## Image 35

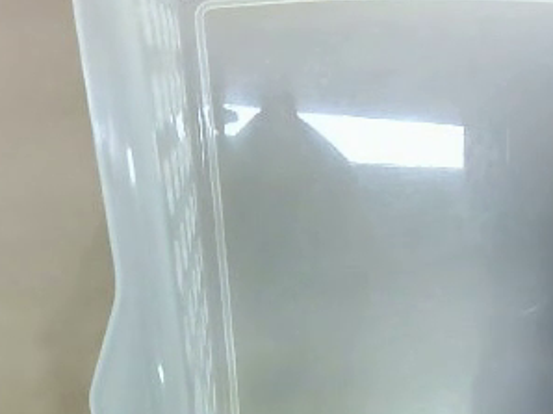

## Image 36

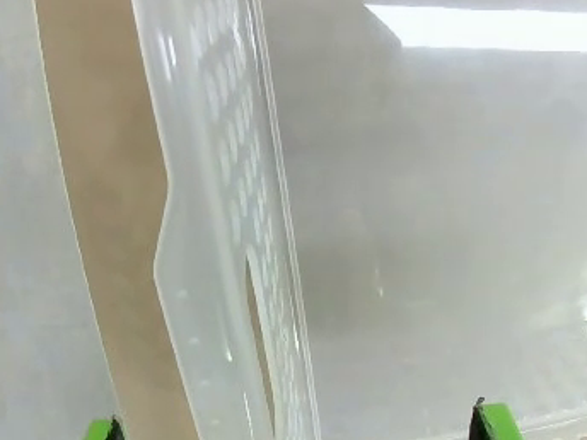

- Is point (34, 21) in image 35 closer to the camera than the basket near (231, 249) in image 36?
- No
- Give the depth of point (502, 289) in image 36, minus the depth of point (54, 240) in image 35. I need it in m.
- 0.033 m
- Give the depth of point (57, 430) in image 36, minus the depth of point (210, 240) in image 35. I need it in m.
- 1.167 m
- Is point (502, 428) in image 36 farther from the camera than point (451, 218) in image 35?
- No
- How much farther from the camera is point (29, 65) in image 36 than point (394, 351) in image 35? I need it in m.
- 0.823 m
